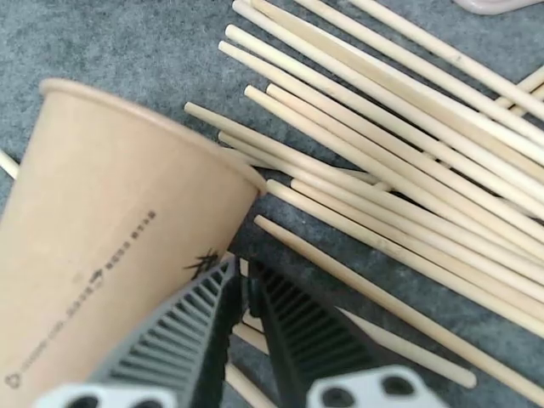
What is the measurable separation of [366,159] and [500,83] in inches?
2.46

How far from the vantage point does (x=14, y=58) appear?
7.32 inches

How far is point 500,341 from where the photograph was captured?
13.9 cm

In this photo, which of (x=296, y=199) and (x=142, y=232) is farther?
(x=296, y=199)

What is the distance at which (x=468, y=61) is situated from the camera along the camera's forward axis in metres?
0.159

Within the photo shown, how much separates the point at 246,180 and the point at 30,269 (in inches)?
2.47

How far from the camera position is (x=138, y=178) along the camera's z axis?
0.331ft

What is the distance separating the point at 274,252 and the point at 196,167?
6.0 centimetres

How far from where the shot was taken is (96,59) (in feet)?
0.598

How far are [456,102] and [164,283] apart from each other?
12.9 cm

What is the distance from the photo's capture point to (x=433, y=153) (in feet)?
0.488

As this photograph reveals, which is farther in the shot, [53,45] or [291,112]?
[53,45]

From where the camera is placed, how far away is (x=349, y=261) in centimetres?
15.0

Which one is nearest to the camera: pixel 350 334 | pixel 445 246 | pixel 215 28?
pixel 350 334

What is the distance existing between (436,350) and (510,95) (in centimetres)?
10.3

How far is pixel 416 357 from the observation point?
0.136m

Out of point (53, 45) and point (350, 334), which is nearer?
point (350, 334)

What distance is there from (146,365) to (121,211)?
3.9cm

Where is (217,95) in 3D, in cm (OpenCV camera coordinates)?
(-2.4, -4.9, 17.3)

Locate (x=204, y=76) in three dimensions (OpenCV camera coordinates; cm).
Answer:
(-3.0, -5.9, 17.6)

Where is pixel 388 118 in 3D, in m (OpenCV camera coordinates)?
(0.047, -0.034, 0.154)

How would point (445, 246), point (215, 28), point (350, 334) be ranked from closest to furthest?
point (350, 334) → point (445, 246) → point (215, 28)

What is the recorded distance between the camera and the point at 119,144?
3.92 inches
